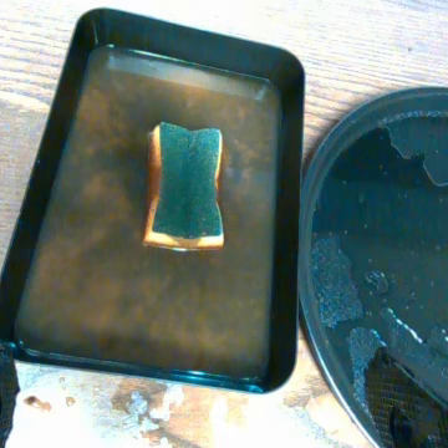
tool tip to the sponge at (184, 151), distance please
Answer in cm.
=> 22.0 cm
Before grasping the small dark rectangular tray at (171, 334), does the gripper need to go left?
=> yes
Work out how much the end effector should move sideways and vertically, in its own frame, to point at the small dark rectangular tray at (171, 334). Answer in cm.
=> 1.4 cm to the left and 11.8 cm down
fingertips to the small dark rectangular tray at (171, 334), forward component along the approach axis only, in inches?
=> 5.8 in
